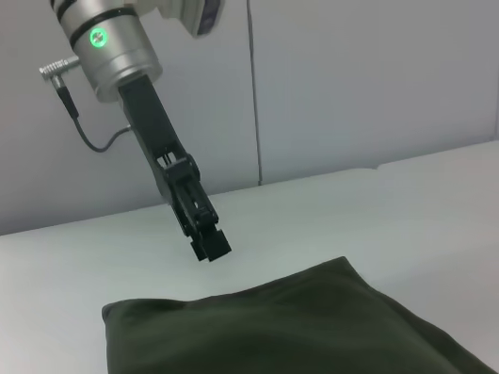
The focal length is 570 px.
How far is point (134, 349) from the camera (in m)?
0.419
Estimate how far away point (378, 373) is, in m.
0.365
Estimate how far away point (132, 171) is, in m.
0.791
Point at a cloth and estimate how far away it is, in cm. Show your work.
Location: (309, 362)
Endpoints: (107, 355), (471, 355)
Size in the image = 471 - 107 = 364 px
True size: about 25.0 cm
Distance = focal length * true size / size in the image = 570 * 25.0 / 364 = 39.1 cm
